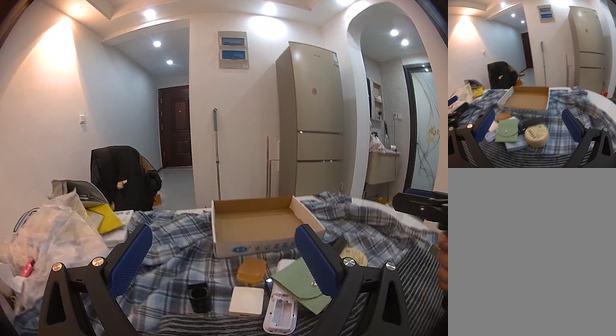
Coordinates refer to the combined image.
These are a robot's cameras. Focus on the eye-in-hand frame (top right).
**Question:** Between the cardboard tray located at (526, 100) and the round tin located at (536, 133), which is further from where the shot was taken?
**Answer:** The cardboard tray.

**Question:** quick q: the point at (496, 138) farther from cam than the point at (471, 118)?
**Answer:** Nope.

**Question:** Would you say the point at (567, 41) or the pale box located at (515, 145) is farther from the camera?
**Answer:** The point at (567, 41).

**Question:** Please tell me the depth of the point at (503, 78) as seen from the camera.
**Answer:** 1.529 m.

**Question:** Which sits further from the lens, the point at (489, 32) or the point at (506, 100)?
**Answer:** The point at (489, 32).

**Question:** Depth to the point at (522, 21), please.
**Answer:** 2.625 m.

